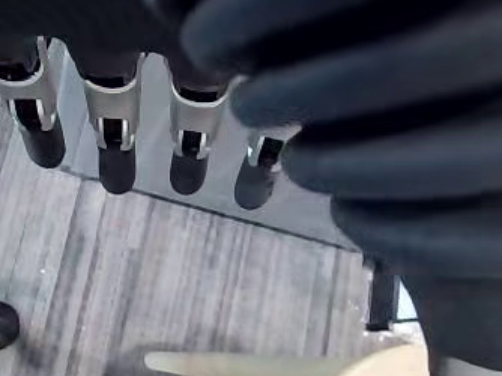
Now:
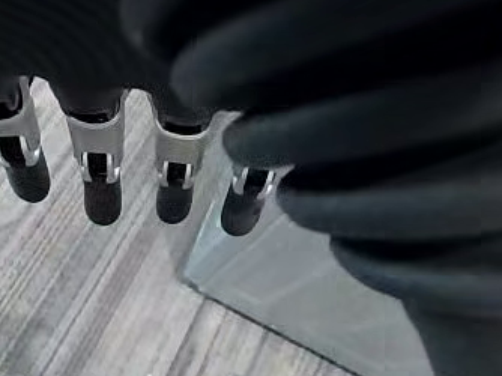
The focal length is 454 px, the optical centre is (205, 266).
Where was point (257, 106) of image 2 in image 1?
on the gripper
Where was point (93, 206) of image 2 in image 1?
moved
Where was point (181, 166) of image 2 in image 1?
moved
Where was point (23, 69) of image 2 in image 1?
on the gripper
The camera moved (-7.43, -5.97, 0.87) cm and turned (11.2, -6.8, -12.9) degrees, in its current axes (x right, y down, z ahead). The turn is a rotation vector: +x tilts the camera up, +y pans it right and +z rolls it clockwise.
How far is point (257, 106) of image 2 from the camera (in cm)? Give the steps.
Match in image 1: it moves with the camera, so can't triangulate
Estimated depth ≈ 6.0 cm
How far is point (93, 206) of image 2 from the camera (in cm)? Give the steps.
Match in image 1: it moved, so can't triangulate
Estimated depth ≈ 19.0 cm
